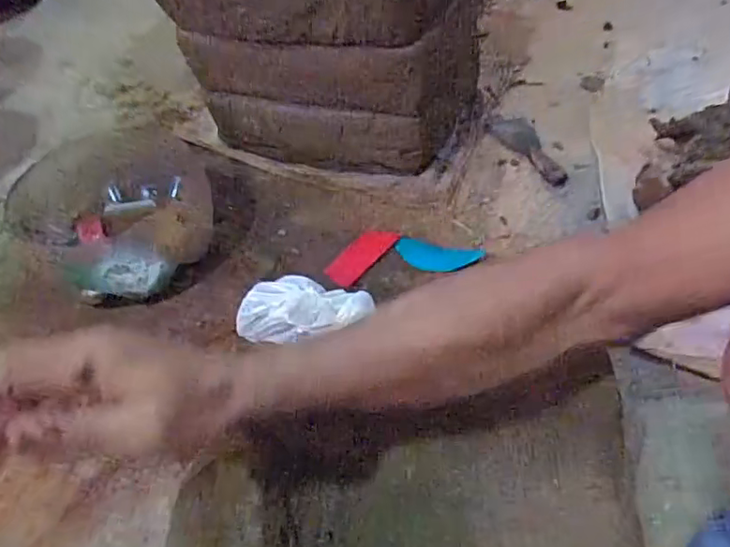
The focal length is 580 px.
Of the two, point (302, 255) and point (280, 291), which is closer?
point (280, 291)

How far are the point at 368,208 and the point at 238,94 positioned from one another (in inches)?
10.63

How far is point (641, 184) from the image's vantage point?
0.718 meters

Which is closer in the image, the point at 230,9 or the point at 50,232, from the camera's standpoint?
the point at 230,9

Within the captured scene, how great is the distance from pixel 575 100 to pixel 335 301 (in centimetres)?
57.4

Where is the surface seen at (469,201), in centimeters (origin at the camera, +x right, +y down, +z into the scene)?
(14.7, -10.2, 81.2)

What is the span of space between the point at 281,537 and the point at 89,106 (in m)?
0.996

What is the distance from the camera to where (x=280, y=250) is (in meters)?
0.793

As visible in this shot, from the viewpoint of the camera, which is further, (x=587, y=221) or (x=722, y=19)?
(x=722, y=19)

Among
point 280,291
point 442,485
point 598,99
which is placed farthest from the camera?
point 598,99

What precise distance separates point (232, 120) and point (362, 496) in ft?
2.087

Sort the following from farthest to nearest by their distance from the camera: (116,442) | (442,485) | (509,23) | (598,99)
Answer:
(509,23) > (598,99) > (442,485) > (116,442)

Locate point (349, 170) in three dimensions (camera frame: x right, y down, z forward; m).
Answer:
(-0.025, -0.162, 0.891)

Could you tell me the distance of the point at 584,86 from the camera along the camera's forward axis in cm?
96.5

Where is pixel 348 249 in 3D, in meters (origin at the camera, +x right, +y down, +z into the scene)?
(-0.023, -0.032, 0.768)

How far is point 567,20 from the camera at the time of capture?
110.7 cm

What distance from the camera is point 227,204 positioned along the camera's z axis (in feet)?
2.810

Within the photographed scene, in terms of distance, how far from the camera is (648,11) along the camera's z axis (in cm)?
115.3

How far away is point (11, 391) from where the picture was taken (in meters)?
0.292

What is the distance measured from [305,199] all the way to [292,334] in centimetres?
26.2

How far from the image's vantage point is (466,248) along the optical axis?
0.742m

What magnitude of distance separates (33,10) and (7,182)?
700 mm

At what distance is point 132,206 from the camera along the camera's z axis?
83.2 centimetres
